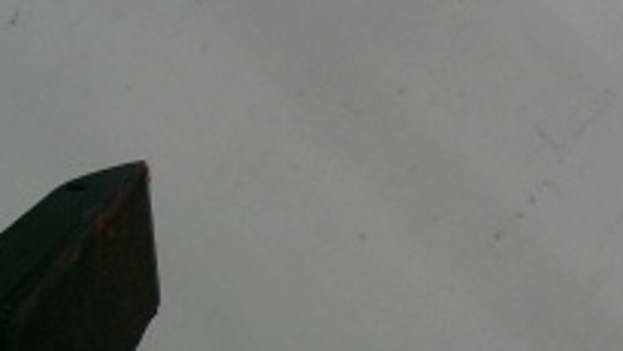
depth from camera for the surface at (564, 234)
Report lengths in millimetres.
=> 259
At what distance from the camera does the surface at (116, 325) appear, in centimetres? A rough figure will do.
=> 8
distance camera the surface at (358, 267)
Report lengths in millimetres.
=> 267
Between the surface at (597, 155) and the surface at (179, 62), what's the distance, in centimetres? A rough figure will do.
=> 18
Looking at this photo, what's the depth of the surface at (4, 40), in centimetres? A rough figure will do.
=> 30
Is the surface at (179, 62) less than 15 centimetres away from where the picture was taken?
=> no
